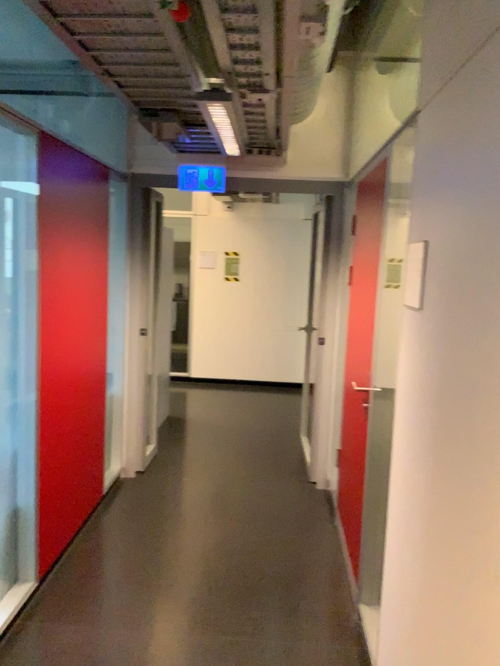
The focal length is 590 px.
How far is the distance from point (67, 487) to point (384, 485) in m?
1.63

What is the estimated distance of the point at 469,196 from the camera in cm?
138

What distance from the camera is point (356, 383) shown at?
327 centimetres

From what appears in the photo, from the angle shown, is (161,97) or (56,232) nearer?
(161,97)

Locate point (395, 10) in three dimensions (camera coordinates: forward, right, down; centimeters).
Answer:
(306, 76, -170)

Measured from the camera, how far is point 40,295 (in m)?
2.69

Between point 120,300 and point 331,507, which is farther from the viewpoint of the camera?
point 120,300

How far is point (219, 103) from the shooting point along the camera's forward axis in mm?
2621

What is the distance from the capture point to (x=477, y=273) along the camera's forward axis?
133 cm

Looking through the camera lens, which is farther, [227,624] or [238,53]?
[227,624]

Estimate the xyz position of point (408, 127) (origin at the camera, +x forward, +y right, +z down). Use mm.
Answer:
(2473, 671, -868)

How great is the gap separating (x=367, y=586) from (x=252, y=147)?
2378 millimetres

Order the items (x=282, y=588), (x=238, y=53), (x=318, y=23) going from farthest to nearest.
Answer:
(x=282, y=588)
(x=238, y=53)
(x=318, y=23)

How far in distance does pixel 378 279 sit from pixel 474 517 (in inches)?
58.3

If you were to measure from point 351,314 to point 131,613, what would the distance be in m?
2.08

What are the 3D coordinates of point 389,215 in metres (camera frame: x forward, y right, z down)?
(2.51, 0.60, -0.50)

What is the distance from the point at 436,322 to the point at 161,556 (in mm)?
2203

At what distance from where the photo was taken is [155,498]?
154 inches

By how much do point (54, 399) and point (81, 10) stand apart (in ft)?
5.80

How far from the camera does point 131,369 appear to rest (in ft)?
13.5

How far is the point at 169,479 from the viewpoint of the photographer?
4.28 meters

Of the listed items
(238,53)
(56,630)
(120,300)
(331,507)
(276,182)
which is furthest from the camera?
(276,182)

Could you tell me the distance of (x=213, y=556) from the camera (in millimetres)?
3209
